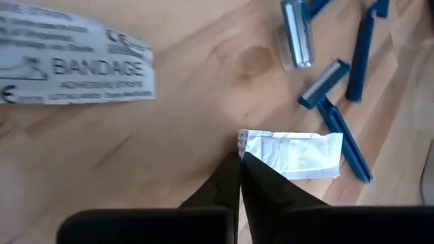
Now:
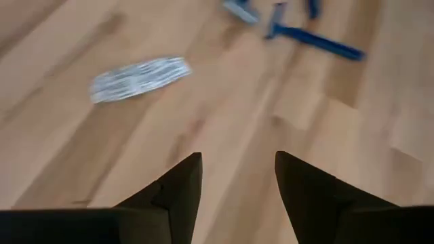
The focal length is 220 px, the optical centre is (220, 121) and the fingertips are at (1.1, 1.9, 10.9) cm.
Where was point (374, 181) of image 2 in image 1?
out of view
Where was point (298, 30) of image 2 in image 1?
[337, 111]
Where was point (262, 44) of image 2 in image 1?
[291, 109]
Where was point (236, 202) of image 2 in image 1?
out of view
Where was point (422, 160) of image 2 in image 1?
out of view
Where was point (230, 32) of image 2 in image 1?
[256, 55]
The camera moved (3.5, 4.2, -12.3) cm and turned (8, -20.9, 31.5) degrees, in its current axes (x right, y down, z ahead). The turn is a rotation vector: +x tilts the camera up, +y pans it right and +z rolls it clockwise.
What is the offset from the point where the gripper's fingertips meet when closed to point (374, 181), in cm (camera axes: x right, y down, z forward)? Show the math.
Match in image 1: out of view, so can't triangulate
Estimated depth ≈ 20.4 cm
Right of the camera ≈ 14.4 cm
Down from the camera ≈ 5.7 cm
Offset = (right, down, depth) − fingertips = (14.4, 5.7, 20.4) − (1.1, 1.9, 10.9) = (13.3, 3.8, 9.5) cm
Between the fingers? no
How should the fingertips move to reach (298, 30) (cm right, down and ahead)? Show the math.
Match in image 1: (337, 111)
Lens distortion: small
Without the rotation = (337, 111) rotated by (-8, 20.9, -31.5) degrees = (439, 39)
Shift in x = 439 − 298 = 141 px
Pixels from centre = 439 − 220 = 219 px
Depth = (focal length × move right − pixels from centre × move ahead) ÷ shift = (220 × 3.5 − 219 × (-12.3)) ÷ 141 = (770 − (-2693.7)) ÷ 141 = 3463.7 ÷ 141 = 24.6 cm
Right of the camera = (x − centre x) × depth ÷ focal length = (298 − 220) × 24.6 ÷ 220 = 8.7 cm
Down from the camera = (y − centre y) × depth ÷ focal length = (30 − 121) × 24.6 ÷ 220 = -10.2 cm
Offset = (right, down, depth) − fingertips = (8.7, -10.2, 24.6) − (1.1, 1.9, 10.9) = (7.6, -12.1, 13.7) cm
Between the fingers? no
